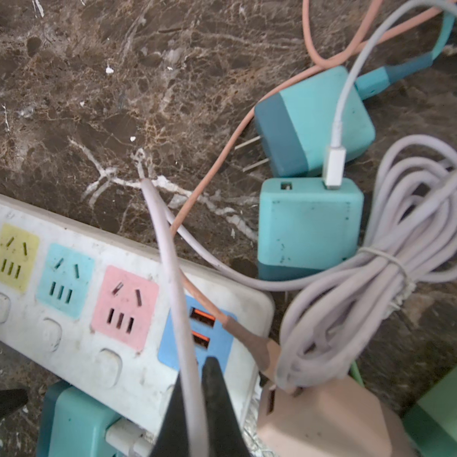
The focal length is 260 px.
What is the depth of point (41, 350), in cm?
14.8
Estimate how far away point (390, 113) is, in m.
0.136
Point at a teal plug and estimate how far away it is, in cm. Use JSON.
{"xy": [308, 216], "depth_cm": 11.1}
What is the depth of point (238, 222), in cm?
15.3
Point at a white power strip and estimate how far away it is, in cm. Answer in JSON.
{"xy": [52, 283], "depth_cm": 15.0}
